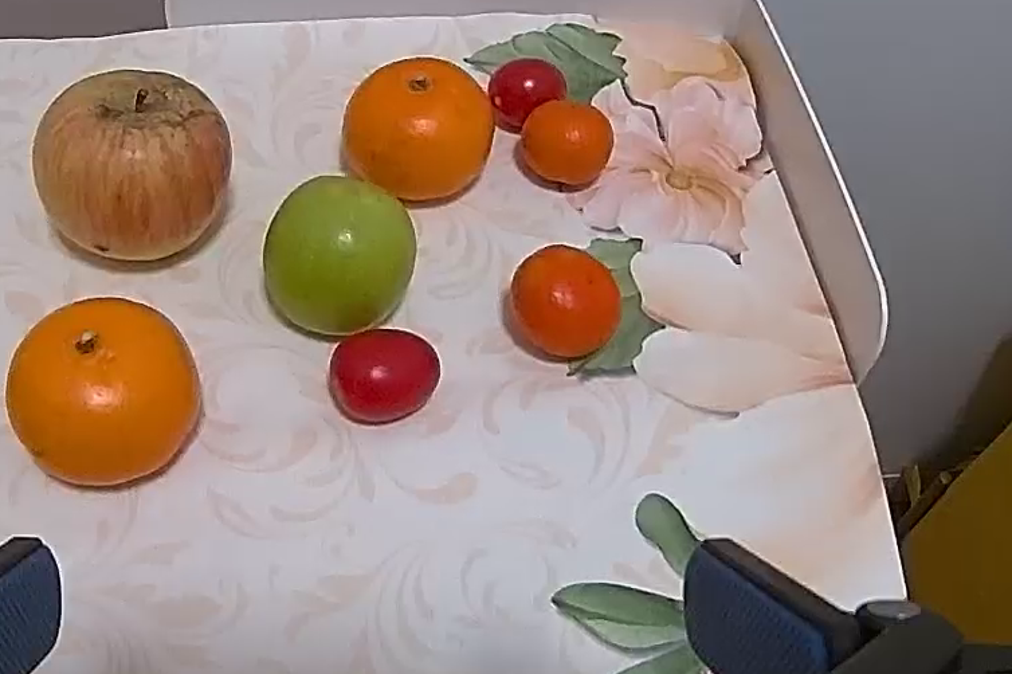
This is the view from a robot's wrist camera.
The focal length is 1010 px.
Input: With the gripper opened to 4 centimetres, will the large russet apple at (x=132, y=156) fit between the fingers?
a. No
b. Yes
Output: a
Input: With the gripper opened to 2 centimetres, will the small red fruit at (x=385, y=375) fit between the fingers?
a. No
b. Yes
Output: a
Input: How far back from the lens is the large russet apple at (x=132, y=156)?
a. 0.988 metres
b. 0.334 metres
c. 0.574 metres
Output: b
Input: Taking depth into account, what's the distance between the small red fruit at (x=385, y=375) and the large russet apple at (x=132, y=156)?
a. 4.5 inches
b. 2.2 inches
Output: a
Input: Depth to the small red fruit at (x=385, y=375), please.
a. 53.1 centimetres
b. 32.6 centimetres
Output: b
